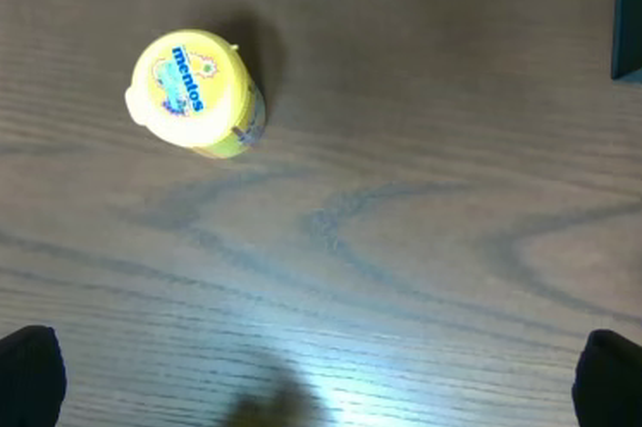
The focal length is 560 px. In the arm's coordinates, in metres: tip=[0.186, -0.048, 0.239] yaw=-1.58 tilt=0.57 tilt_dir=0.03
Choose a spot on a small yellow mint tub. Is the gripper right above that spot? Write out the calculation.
Small yellow mint tub: at (193, 93)
Spot straight below the gripper: (321, 261)
Error right in the image ~ -0.060 m
Error up in the image ~ 0.082 m
Image right, in the arm's axes = (cos(yaw), sin(yaw)) = (cos(-1.58), sin(-1.58)) = (-0.009, -1.000)
Image up, in the arm's axes = (-sin(yaw), cos(yaw)) = (1.000, -0.009)
Move = error right * image right + error up * image up = -0.060 * (-0.009, -1.000) + 0.082 * (1.000, -0.009) = (0.083, 0.059) m
Target = tip + move = (0.186, -0.048) + (0.083, 0.059) = (0.269, 0.011) m
Length of the move = sqrt(0.083**2 + 0.059**2) = 0.102 m
Lined up (within 0.02 m)? 0.102 >= 0.02, so no
